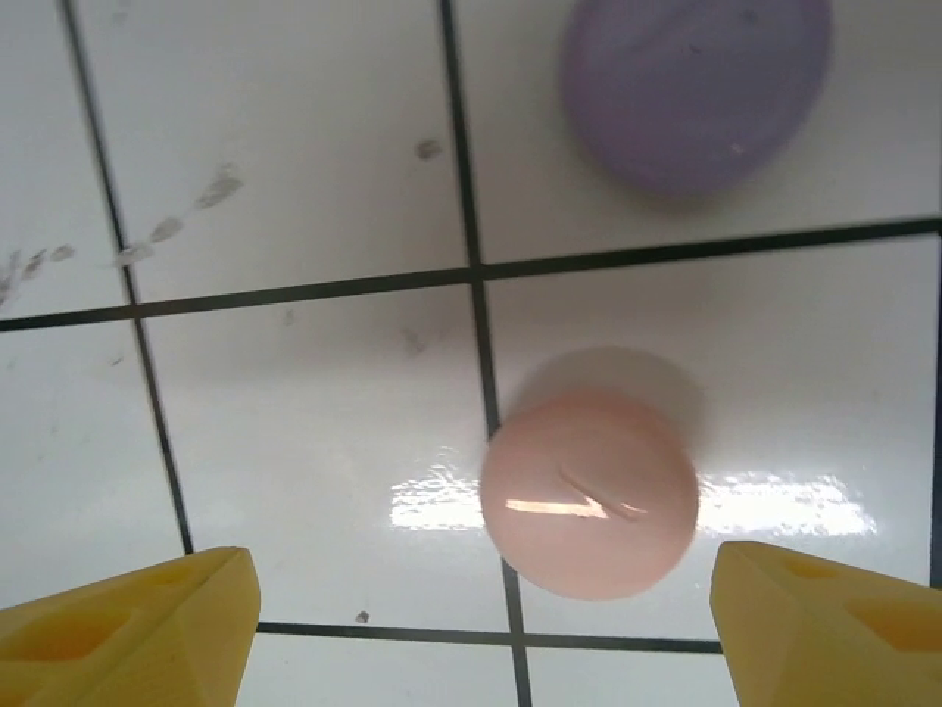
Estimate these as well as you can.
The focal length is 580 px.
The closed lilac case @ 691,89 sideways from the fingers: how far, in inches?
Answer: Right by 1.5 in
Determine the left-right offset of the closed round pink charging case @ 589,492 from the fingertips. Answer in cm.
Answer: Right by 2.4 cm
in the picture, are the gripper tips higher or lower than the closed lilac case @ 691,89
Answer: Lower
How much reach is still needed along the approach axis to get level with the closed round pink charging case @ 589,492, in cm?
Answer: 3.4 cm
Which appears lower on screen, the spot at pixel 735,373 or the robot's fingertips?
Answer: The robot's fingertips
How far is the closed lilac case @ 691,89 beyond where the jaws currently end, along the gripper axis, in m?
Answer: 0.049 m
